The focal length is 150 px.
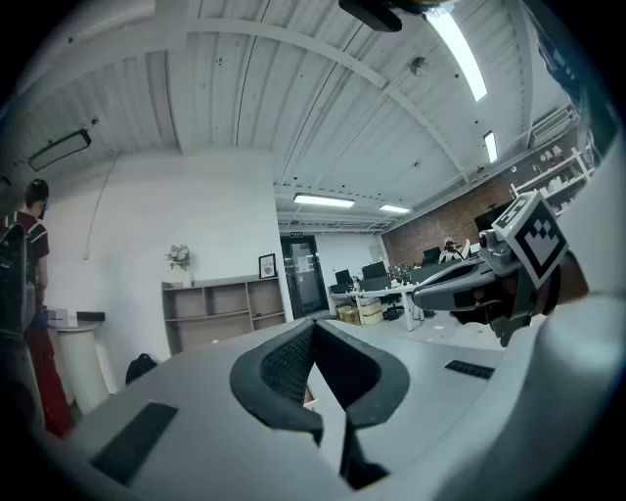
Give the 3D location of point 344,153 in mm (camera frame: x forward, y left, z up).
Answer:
(2074, -511, 1512)

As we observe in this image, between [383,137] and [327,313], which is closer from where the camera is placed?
[383,137]

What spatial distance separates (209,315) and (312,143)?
2.288 meters

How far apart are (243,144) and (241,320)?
6.525ft

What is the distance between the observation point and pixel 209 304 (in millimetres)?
969

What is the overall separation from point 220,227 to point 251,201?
1.356 ft

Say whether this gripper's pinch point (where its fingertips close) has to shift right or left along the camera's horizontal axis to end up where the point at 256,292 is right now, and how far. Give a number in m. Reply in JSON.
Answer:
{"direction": "left", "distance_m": 0.477}

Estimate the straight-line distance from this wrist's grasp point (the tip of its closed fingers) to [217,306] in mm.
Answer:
1240

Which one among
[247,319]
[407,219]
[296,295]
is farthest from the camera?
[407,219]

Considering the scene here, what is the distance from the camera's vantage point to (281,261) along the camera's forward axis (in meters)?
1.346

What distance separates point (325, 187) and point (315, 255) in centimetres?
240.0

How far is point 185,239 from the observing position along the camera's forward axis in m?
1.019

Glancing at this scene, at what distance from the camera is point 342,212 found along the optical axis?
4061 millimetres

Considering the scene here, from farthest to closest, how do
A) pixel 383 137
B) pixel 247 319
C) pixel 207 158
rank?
pixel 383 137
pixel 207 158
pixel 247 319

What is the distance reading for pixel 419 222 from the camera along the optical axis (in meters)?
4.675

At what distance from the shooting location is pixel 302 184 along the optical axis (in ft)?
8.714

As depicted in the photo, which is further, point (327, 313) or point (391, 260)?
point (391, 260)

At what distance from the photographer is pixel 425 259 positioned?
3.931 metres

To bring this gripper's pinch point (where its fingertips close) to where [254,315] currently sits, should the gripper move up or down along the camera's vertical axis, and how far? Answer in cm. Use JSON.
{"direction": "down", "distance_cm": 48.6}

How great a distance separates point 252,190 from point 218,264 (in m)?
0.831

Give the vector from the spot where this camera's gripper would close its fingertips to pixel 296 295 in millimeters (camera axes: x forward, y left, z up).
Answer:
(3999, 460, -1299)

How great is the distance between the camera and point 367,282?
9.838 feet

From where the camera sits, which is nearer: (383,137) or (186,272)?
(186,272)

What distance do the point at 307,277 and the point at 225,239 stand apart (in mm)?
3441

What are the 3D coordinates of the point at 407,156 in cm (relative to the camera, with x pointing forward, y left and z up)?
(222.0, -178.2, 173.6)

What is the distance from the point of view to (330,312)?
4277mm

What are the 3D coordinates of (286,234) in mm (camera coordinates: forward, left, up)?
(4150, 757, 396)
